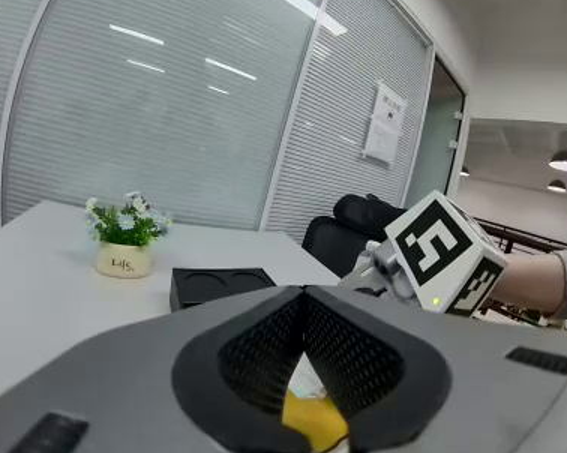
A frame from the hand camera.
> I want to know how far point (x=165, y=50) is from the camera. (Unit: cm)
63.5 cm.
> I'd like the distance from the camera to point (x=483, y=147). (Unit: cm)
325.1 cm.
> the flowerpot at (x=123, y=264) or point (x=258, y=144) nearer to camera
The flowerpot at (x=123, y=264).
> Is it point (x=216, y=74) or point (x=363, y=350) that's closer to the camera?
Point (x=363, y=350).
> Please compute the straight-line distance between the flowerpot at (x=123, y=264) and point (x=141, y=189). (Unit: cm)
44.9 cm.
> Check whether the distance from the camera to point (x=141, y=189) is below 37 cm. True or false?
False.
> How far is point (x=174, y=99) from where the picture was taken? (Unit: cm)
73.1 cm.
